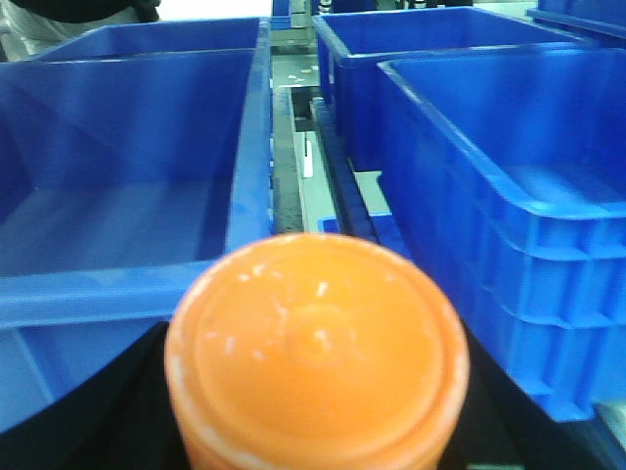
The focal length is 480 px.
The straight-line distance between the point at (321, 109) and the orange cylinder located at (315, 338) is 0.86 m.
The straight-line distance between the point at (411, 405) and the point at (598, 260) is 0.24 m.
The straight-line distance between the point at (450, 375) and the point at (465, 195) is 0.28 m.
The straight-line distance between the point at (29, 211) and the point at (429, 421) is 0.64 m.
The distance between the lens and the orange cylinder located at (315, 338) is 0.08 m.
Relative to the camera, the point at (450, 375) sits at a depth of 0.08 m.
